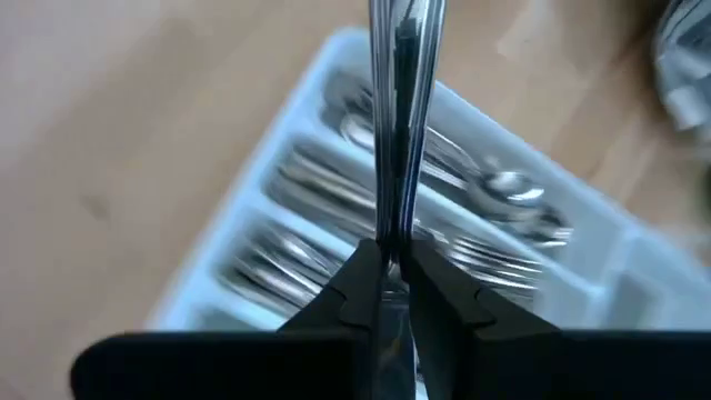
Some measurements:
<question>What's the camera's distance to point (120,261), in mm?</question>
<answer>I'd say 223 mm.</answer>
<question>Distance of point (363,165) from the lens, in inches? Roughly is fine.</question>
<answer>About 10 in.</answer>
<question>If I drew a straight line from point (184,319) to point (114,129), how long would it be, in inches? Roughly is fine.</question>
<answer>approx 5 in</answer>
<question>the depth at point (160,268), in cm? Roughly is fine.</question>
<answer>It's roughly 23 cm from the lens.</answer>
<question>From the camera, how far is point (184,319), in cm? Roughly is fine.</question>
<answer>About 23 cm from the camera.</answer>
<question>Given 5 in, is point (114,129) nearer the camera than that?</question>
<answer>No</answer>
